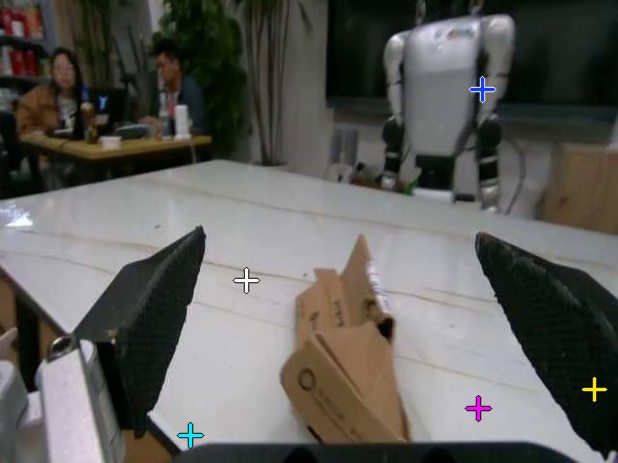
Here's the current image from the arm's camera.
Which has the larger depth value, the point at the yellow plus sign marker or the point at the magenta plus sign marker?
the point at the magenta plus sign marker

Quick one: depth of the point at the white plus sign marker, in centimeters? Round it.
47 cm

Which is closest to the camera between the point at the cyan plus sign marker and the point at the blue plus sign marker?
the point at the cyan plus sign marker

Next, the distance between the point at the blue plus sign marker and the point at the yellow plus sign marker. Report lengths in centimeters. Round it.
94 cm

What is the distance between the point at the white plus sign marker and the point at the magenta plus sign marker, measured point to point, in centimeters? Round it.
32 cm

